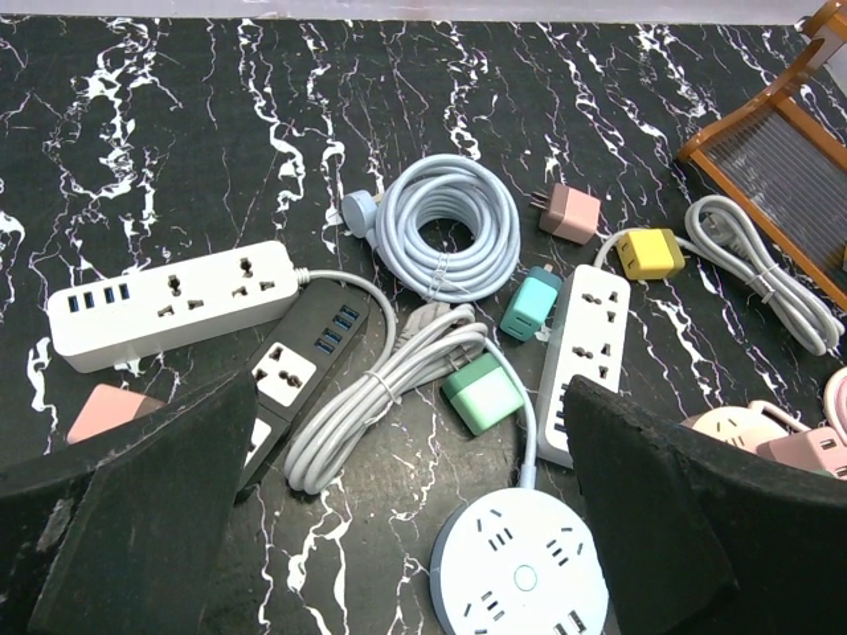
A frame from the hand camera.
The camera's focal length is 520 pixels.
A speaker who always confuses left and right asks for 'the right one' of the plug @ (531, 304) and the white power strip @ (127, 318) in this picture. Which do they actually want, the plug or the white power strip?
the white power strip

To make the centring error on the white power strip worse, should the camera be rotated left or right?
right

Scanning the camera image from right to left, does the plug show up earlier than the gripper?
yes

